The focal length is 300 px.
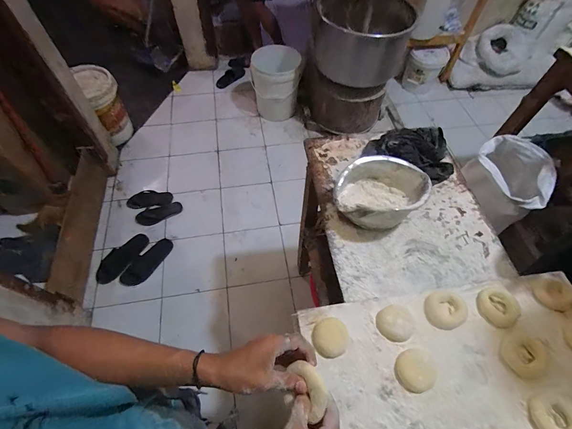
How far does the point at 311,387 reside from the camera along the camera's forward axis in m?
0.36

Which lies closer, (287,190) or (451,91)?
(287,190)

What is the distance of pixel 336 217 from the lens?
704 millimetres

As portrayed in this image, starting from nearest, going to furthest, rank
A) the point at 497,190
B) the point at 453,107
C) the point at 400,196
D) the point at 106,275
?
the point at 400,196 → the point at 497,190 → the point at 106,275 → the point at 453,107

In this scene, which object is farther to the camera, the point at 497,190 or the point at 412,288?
the point at 497,190

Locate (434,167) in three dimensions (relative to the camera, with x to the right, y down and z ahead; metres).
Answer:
(0.382, -0.120, 0.762)

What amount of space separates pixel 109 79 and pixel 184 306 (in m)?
1.35

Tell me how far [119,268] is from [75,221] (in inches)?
14.38

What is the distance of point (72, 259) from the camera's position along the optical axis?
1.39 metres

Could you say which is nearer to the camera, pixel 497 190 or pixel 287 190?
pixel 497 190

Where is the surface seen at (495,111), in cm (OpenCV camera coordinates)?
(157.0, -77.1, 221.6)

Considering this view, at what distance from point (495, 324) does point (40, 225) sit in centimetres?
188.2

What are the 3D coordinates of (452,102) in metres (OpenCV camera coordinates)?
(1.218, -0.817, 2.158)

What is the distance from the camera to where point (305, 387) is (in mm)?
365

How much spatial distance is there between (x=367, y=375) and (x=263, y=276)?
0.93 meters

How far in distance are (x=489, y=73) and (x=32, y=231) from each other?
10.472 feet

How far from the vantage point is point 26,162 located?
4.514ft

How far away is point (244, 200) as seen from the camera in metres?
1.63

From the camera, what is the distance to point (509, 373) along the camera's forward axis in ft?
1.67

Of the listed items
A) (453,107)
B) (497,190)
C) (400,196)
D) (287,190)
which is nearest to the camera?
(400,196)

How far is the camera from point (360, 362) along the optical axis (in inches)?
20.31

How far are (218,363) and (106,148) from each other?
164.1cm

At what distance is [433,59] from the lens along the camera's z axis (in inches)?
81.20
